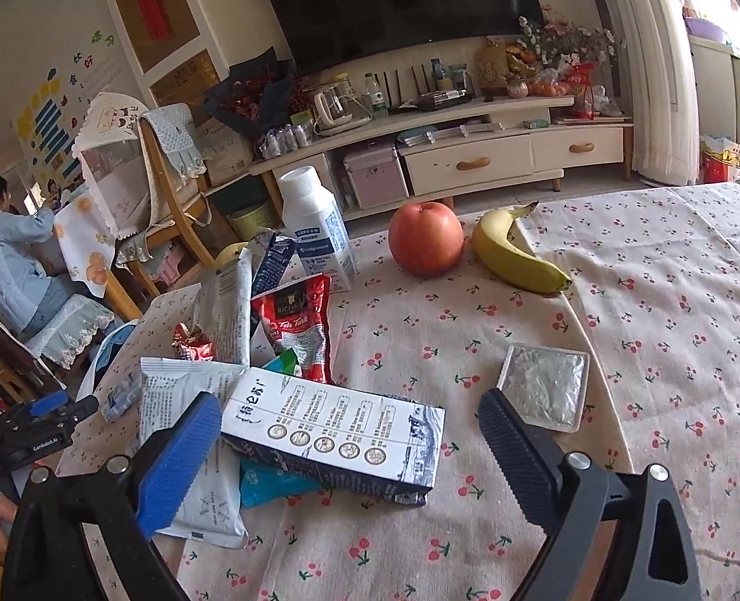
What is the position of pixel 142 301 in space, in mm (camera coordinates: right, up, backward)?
(-1201, -2, -1419)

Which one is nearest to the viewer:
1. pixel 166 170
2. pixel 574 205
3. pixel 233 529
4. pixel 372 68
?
pixel 233 529

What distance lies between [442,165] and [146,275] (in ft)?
4.852

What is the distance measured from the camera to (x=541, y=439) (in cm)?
7.6

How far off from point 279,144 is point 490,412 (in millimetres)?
1357

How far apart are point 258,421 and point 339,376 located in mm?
100

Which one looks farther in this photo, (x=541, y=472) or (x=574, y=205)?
(x=574, y=205)

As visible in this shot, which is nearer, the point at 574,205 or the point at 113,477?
the point at 113,477

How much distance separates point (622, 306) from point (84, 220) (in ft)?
5.305

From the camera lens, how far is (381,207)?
133.5 centimetres

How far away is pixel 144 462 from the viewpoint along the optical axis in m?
0.061

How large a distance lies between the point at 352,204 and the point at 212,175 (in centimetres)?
72.2

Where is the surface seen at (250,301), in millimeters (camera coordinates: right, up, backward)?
(-107, 0, -279)

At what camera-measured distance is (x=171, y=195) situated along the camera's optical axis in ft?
3.661

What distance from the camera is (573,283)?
0.257 m

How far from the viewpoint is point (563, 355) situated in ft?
0.646

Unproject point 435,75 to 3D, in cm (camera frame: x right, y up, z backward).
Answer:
(31.2, 102.8, -121.6)

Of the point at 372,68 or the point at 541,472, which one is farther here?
the point at 372,68

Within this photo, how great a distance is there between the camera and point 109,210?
3.169ft

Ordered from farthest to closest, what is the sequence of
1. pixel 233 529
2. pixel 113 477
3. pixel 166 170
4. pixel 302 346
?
pixel 166 170, pixel 302 346, pixel 233 529, pixel 113 477

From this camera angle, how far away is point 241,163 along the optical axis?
4.468 feet

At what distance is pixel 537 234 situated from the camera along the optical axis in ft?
1.082

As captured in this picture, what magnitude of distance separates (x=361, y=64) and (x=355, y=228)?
798 millimetres
